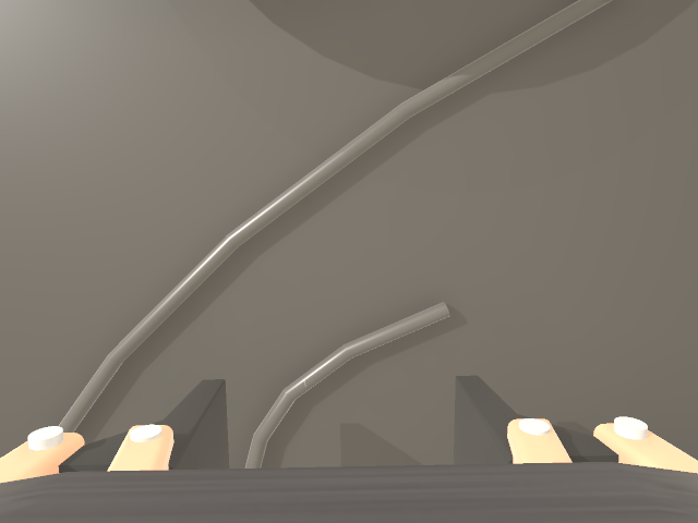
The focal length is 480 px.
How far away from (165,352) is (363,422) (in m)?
0.055

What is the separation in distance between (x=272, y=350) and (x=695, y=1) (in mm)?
134

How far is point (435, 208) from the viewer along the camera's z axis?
12.1cm

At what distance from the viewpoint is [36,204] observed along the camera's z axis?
0.382 feet

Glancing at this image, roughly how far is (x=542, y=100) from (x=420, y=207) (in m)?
0.039

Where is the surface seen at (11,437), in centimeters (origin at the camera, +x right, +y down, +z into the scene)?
(-8.7, 4.5, 12.4)

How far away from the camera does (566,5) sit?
0.115 metres

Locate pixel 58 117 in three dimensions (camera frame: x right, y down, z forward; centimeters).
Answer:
(-6.9, -3.4, 11.4)

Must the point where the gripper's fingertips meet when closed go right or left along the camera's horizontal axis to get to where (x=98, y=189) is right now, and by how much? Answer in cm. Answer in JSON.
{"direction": "left", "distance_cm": 5.9}

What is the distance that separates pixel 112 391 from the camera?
0.124 meters

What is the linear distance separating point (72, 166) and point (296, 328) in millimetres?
67

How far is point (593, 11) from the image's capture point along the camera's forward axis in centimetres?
11.6

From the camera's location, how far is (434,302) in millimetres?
124

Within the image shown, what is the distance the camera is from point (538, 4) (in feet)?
0.377

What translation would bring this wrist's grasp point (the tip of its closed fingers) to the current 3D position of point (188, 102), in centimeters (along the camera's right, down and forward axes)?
(-3.7, -7.3, 1.0)

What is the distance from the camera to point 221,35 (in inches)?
4.44

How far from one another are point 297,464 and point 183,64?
0.105 meters

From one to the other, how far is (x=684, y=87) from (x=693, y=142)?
14 mm

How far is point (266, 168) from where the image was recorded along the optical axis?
11.8 centimetres

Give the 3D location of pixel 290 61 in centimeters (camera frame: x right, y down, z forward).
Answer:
(-1.4, -4.7, 11.4)

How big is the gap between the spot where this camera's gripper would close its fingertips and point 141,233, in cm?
6.6
